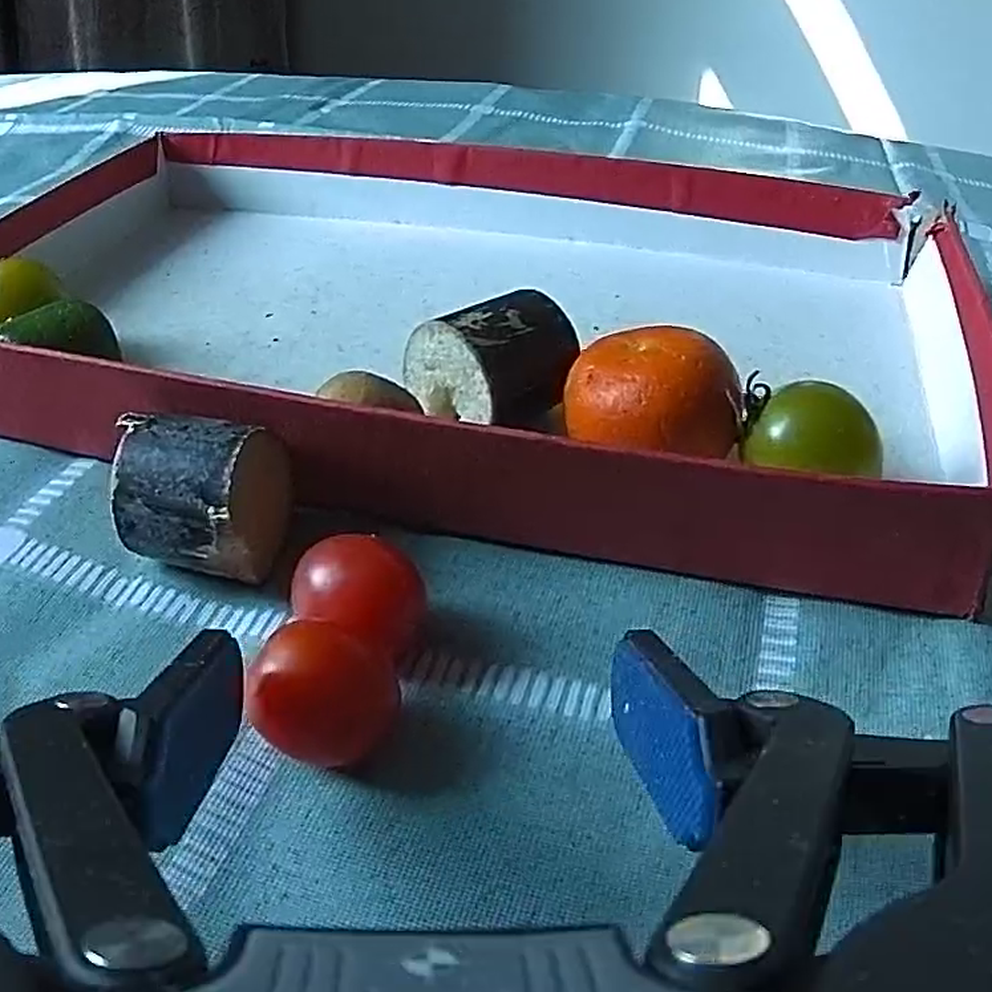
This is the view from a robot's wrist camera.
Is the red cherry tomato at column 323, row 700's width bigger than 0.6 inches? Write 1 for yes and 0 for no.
1
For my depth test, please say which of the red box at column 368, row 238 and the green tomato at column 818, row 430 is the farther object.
the red box
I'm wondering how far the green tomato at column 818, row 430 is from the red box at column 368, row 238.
roughly 8.3 inches
